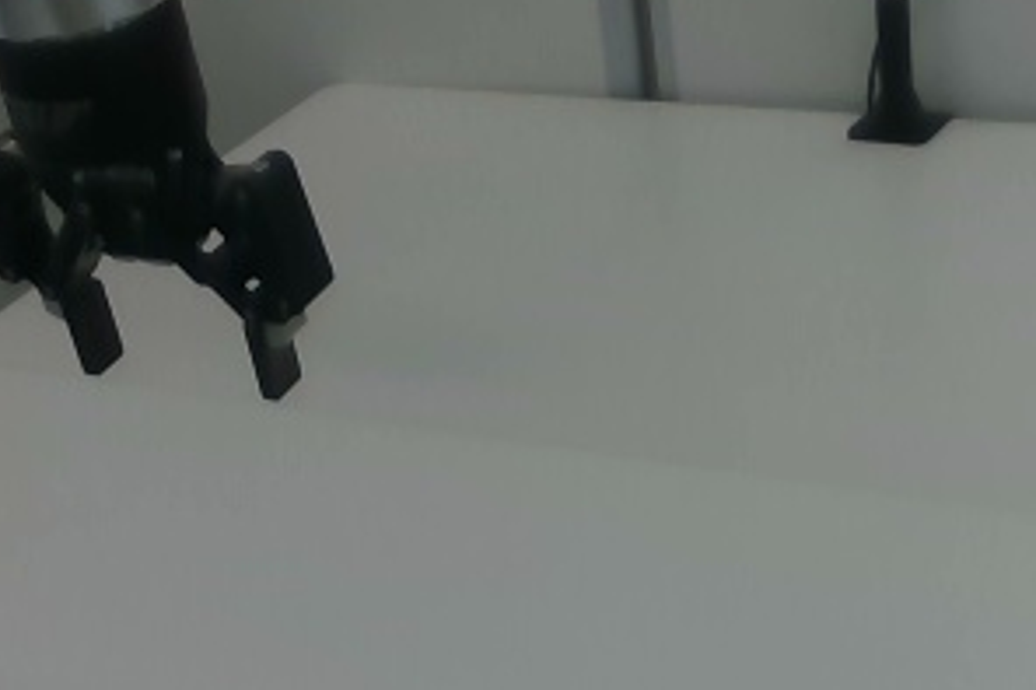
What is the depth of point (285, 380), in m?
0.866
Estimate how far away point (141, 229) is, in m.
0.831
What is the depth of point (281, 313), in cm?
84.4
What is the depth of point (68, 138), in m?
0.794
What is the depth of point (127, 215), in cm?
82.9
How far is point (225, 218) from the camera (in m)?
0.852
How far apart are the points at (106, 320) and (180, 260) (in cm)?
8.9
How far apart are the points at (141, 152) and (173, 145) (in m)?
0.013
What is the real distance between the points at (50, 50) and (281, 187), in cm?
9.8
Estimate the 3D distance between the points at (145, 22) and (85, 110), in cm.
4.1
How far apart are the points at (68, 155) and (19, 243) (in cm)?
9.2
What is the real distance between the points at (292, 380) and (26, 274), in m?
0.125
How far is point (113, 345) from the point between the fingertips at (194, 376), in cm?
4.5
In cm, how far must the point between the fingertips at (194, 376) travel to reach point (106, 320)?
4.9
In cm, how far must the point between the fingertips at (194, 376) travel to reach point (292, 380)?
5.6
